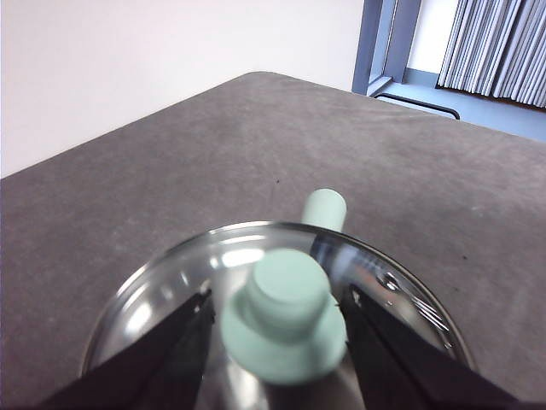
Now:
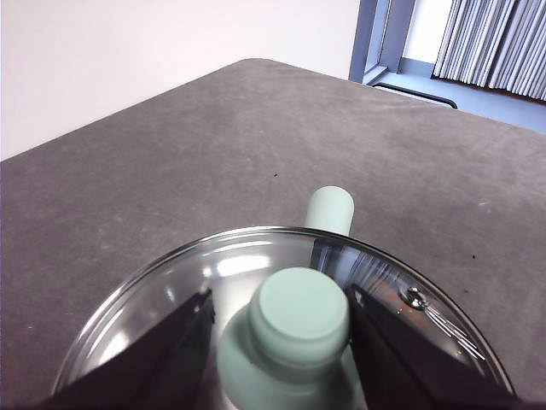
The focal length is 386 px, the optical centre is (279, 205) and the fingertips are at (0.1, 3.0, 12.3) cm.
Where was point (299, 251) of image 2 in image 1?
[291, 243]
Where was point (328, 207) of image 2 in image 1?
[322, 206]
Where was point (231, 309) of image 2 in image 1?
[233, 292]
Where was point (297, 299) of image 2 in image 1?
[283, 274]
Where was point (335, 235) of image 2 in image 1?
[324, 229]
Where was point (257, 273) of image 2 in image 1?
[255, 263]
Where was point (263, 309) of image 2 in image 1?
[257, 282]
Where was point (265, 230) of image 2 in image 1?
[264, 225]
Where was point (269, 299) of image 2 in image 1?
[262, 274]
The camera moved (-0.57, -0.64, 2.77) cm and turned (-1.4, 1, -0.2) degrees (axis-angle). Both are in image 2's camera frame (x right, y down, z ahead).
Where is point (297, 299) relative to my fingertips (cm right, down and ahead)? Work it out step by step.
In image 1: (283, 274)
Lens distortion: small
With the camera's turn undone = (283, 274) rotated by (1.4, -1, 0.2) degrees = (276, 264)
Disparity in y = 264 − 299 = -35 px
Pixels from centre = 264 − 205 = 59 px
Depth = (focal length × move down − pixels from centre × move ahead) ÷ disparity = (386 × (-0.64) − 59 × 2.77) ÷ (-35) = (-247.04 − 163.43) ÷ (-35) = -410.47 ÷ (-35) = 11.7 cm
Right of the camera = (x − centre x) × depth ÷ focal length = (297 − 279) × 11.7 ÷ 386 = 0.5 cm
Down from the camera = (y − centre y) × depth ÷ focal length = (299 − 205) × 11.7 ÷ 386 = 2.8 cm
From the fingertips = (right, down, depth) − fingertips = (0.5, 2.8, 11.7) − (0.1, 3.0, 12.3) = (0.4, -0.2, -0.6) cm
Would closing now pinch that exact spot? yes
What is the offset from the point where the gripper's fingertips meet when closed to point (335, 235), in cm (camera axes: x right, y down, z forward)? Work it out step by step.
In image 1: (324, 229)
Lens distortion: small
With the camera's turn undone = (324, 229) rotated by (1.4, -1, 0.2) degrees = (317, 220)
Disparity in x = 317 − 335 = -18 px
Pixels from centre = 317 − 279 = 38 px
Depth = (focal length × move right − pixels from centre × move ahead) ÷ disparity = (386 × (-0.57) − 38 × 2.77) ÷ (-18) = (-220.02 − 105.26) ÷ (-18) = -325.28 ÷ (-18) = 18.1 cm
Right of the camera = (x − centre x) × depth ÷ focal length = (335 − 279) × 18.1 ÷ 386 = 2.6 cm
Down from the camera = (y − centre y) × depth ÷ focal length = (235 − 205) × 18.1 ÷ 386 = 1.4 cm
From the fingertips = (right, down, depth) − fingertips = (2.6, 1.4, 18.1) − (0.1, 3.0, 12.3) = (2.5, -1.6, 5.8) cm
Would closing now pinch that exact spot? no
